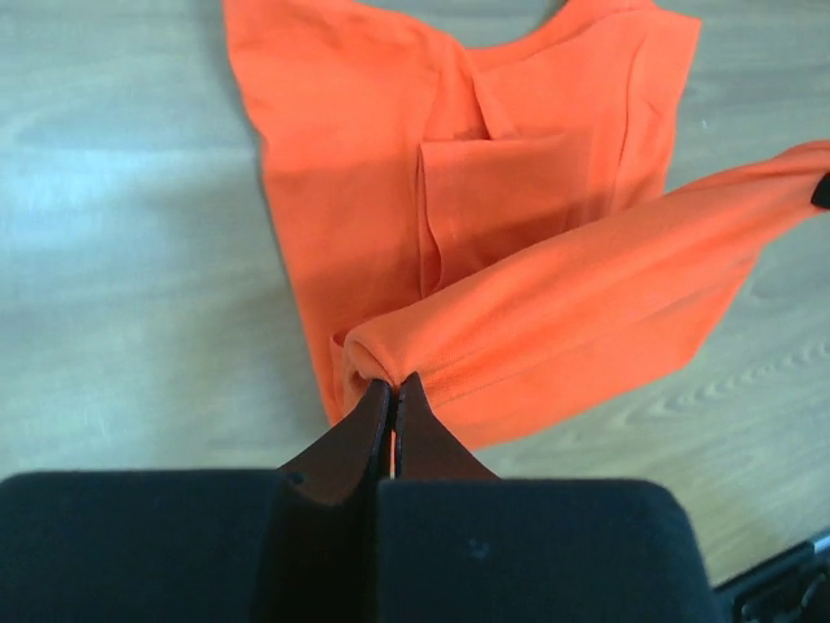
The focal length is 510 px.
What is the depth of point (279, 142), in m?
0.222
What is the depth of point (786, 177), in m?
0.199
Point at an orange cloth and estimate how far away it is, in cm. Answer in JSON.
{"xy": [454, 187], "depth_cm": 25.0}
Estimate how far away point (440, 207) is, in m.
0.249
